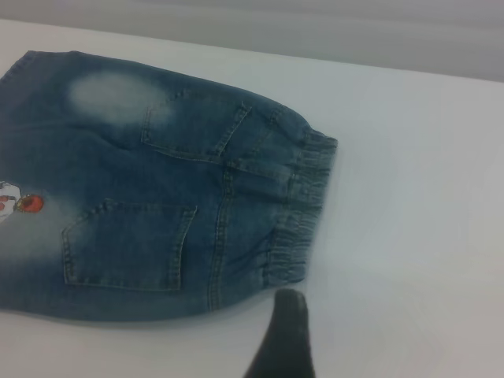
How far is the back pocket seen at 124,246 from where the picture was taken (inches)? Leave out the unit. 19.6
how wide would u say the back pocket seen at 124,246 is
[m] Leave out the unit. 0.126
